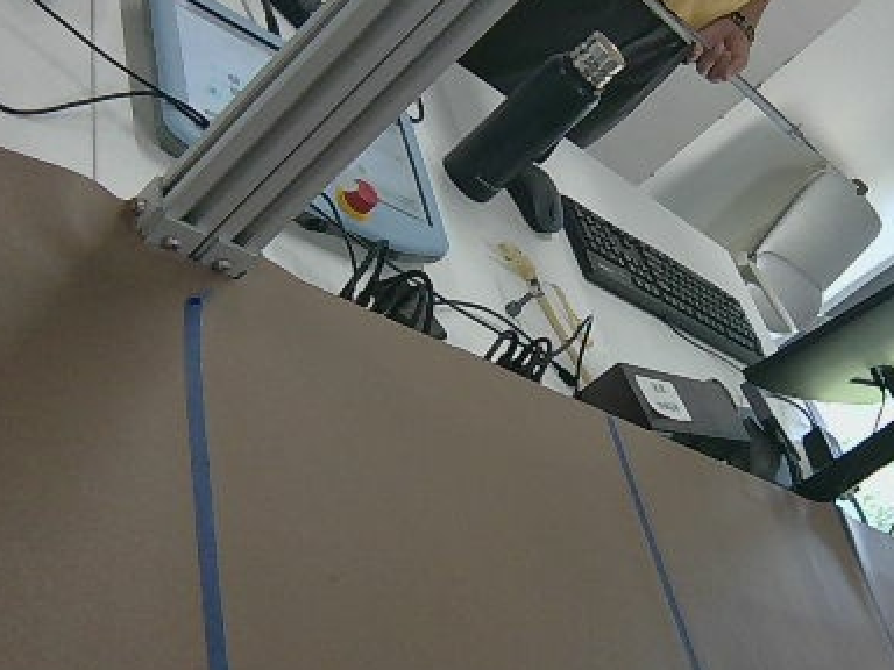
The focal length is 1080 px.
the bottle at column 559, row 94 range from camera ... 114.9 centimeters
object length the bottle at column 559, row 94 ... 22.9 centimeters
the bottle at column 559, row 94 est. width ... 7.0 centimeters
